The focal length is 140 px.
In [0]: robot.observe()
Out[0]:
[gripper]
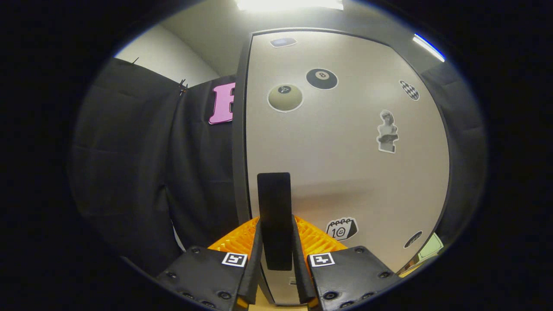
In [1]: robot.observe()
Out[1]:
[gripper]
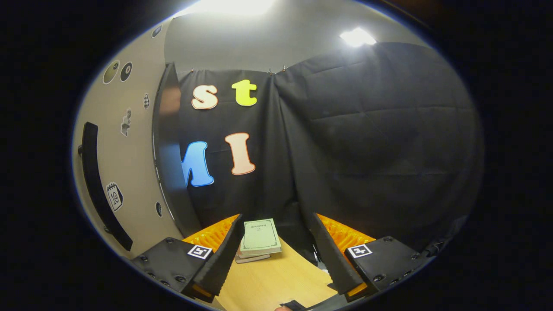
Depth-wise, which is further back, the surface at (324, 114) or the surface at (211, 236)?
the surface at (324, 114)
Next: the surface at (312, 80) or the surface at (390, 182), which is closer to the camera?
the surface at (390, 182)
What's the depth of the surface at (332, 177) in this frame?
697 mm
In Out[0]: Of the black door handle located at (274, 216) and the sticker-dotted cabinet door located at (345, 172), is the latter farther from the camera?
yes
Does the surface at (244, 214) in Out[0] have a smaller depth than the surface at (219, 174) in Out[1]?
yes
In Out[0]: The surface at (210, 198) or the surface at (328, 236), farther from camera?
the surface at (210, 198)
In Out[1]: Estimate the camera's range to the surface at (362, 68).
518 mm
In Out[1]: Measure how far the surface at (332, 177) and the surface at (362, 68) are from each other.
758 mm
